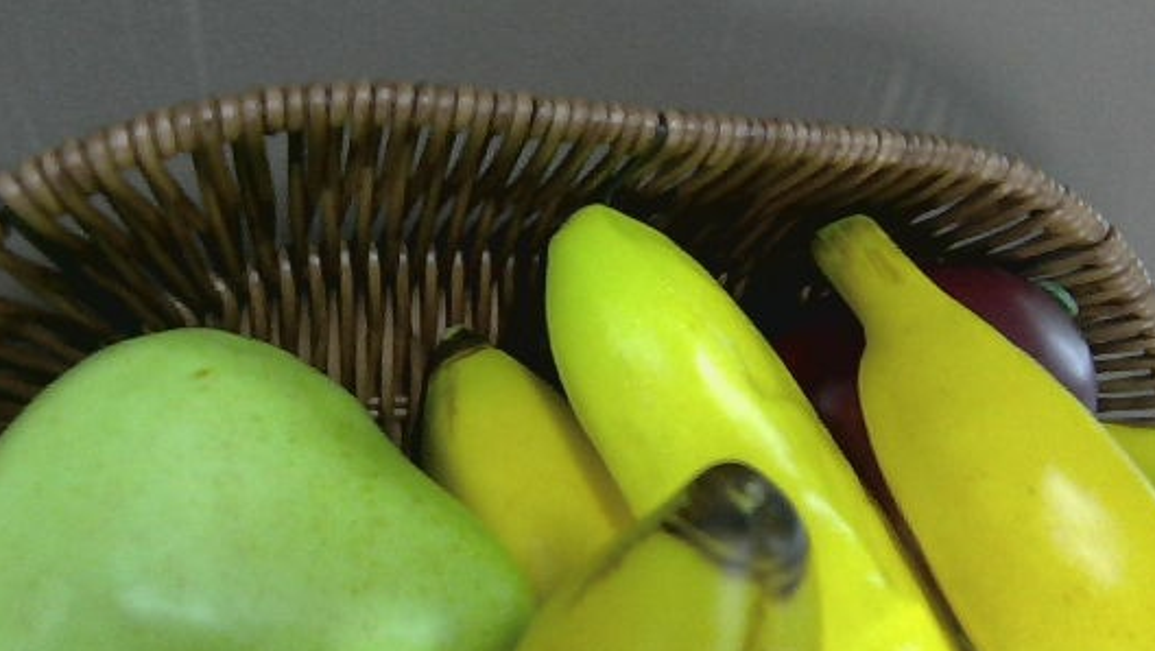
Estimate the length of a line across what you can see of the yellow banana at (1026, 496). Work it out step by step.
True size ≈ 3.1 cm
Edge pixels: (925, 558), (1114, 444)
Size in the image = √((1114 - 925)² + (558 - 444)²) = 221 px
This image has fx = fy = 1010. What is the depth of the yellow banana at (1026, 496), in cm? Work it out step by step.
Distance = focal length · true size / size in the image = 1010 · 3.1 / 221 = 14.2 cm
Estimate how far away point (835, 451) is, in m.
0.16
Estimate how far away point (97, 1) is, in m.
0.18
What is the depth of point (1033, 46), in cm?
24.1
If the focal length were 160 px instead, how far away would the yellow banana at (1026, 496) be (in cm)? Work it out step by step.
Distance = focal length · true size / size in the image = 160 · 3.1 / 221 = 2.2 cm
